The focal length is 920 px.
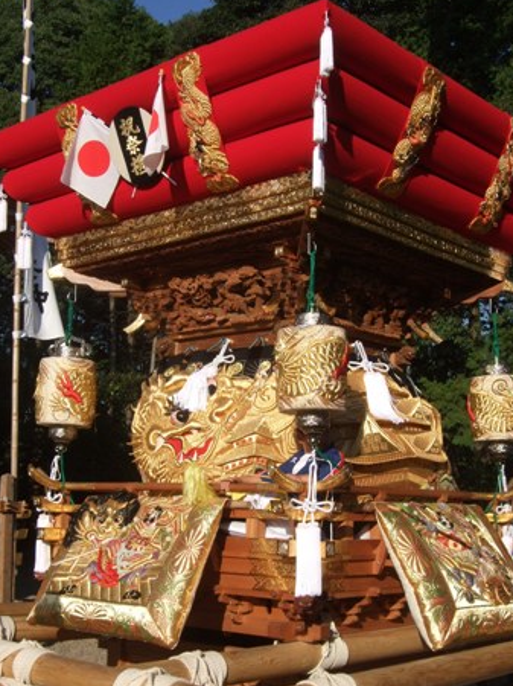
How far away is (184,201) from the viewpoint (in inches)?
185

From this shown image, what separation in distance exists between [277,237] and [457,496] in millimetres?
1590

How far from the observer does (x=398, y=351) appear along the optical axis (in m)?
5.44

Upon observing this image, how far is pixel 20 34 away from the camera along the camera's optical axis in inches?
1002

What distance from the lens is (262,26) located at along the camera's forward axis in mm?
4021

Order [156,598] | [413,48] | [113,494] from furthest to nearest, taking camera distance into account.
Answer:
1. [413,48]
2. [113,494]
3. [156,598]

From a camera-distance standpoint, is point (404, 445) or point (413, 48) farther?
point (413, 48)

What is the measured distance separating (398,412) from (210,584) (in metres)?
1.38

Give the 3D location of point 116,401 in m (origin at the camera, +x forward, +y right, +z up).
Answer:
(17.32, -2.64, -1.10)

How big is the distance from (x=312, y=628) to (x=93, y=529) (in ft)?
4.14

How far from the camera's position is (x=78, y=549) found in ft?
14.6

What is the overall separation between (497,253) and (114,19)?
21.1m

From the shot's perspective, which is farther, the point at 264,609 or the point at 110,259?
the point at 110,259

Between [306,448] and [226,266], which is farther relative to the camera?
[226,266]

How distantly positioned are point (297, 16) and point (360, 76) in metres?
0.42

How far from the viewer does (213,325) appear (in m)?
5.18

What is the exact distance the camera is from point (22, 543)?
15181 mm

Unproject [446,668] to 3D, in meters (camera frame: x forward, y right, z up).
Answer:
(3.67, 0.77, -1.31)

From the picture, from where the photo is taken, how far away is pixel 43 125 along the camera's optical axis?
5.02 m

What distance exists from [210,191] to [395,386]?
1.50 metres

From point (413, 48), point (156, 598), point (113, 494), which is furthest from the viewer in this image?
point (413, 48)

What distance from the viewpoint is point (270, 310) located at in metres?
4.86

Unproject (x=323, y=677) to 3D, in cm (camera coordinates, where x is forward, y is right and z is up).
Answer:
(315, 23, -116)
